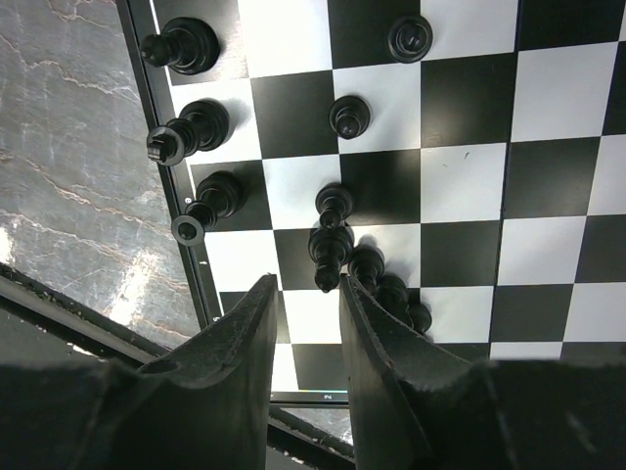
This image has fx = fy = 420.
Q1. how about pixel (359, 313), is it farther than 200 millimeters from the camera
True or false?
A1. False

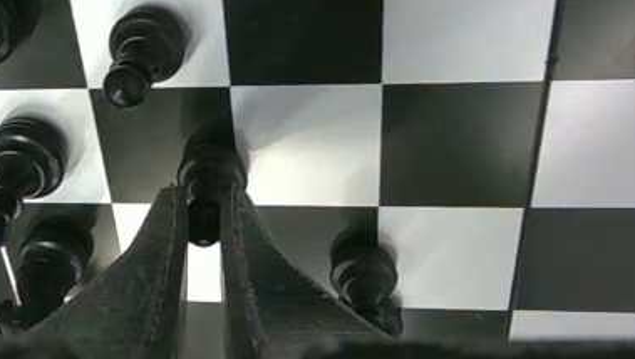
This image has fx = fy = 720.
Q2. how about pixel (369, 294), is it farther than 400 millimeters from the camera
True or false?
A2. False

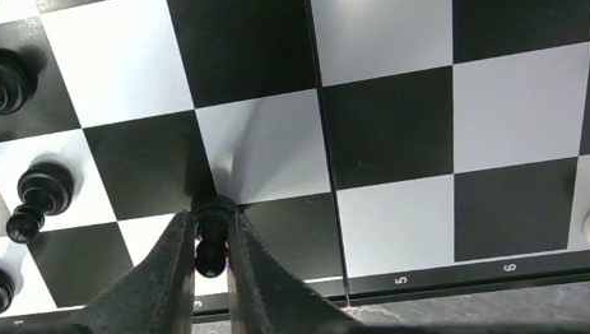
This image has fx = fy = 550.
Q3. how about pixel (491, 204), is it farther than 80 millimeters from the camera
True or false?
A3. True

